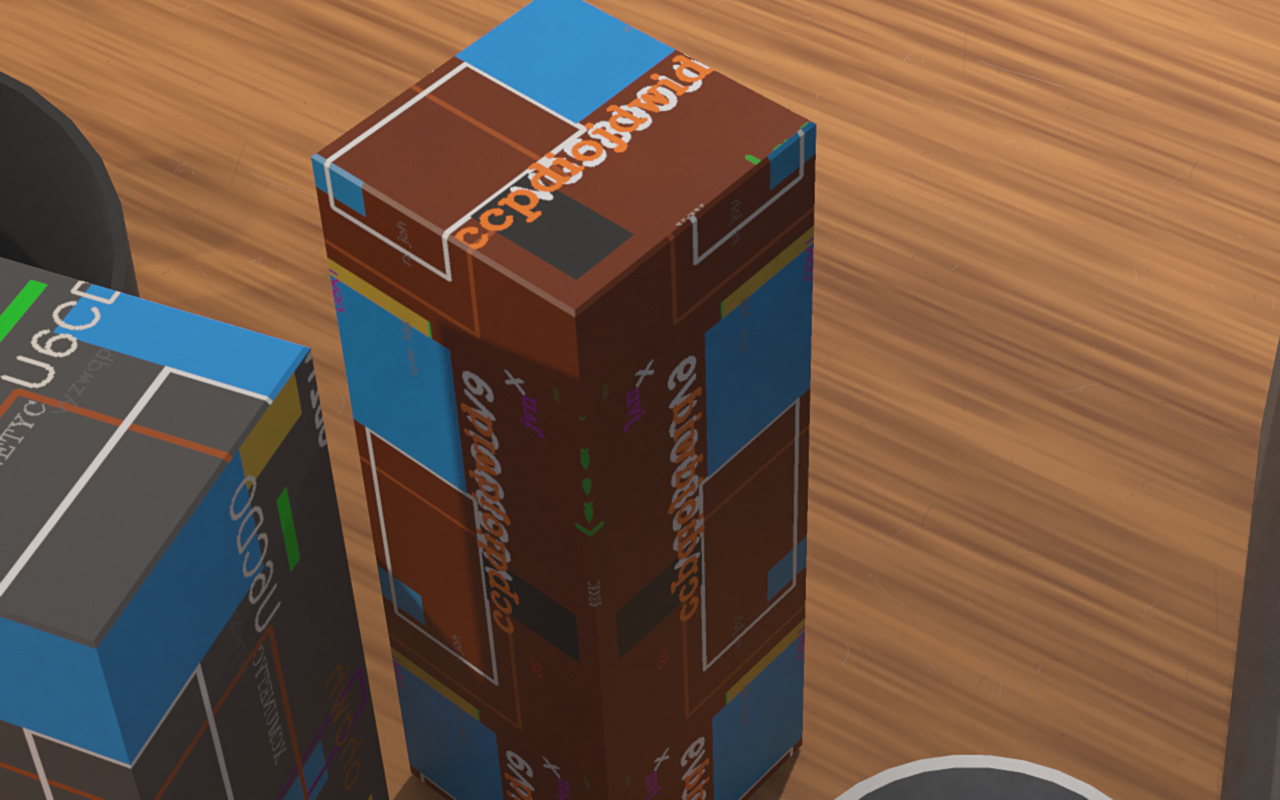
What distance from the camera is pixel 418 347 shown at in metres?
0.506

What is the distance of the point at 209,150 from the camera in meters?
0.798

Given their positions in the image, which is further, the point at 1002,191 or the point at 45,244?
the point at 1002,191

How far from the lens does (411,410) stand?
52.3 centimetres

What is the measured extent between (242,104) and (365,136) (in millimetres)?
330

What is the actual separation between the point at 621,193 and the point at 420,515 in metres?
0.102

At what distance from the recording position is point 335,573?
0.487m

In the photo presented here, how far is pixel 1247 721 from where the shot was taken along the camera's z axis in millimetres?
563

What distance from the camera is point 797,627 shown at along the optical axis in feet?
1.968

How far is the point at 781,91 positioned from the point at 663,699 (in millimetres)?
297

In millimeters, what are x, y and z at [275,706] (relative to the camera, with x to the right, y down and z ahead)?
(-67, 56, 478)

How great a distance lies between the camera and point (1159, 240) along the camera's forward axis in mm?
757

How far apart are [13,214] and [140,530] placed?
279mm

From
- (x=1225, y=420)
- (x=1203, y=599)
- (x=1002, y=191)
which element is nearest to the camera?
(x=1203, y=599)

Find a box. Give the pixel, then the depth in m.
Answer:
[582, 410], 0.477 m

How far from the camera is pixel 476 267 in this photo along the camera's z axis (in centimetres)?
47.3

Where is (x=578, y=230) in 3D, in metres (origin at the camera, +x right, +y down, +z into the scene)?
(-0.011, -0.031, 0.474)

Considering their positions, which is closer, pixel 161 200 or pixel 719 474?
pixel 719 474
